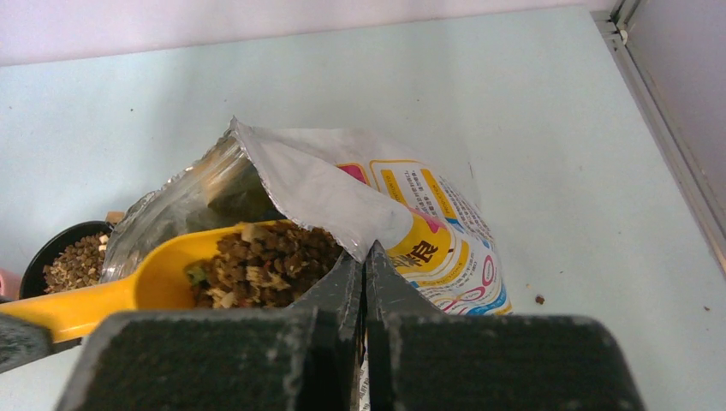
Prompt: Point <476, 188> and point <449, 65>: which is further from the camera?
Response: point <449, 65>

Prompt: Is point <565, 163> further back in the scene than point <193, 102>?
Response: no

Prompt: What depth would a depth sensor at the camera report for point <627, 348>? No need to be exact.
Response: around 15 inches

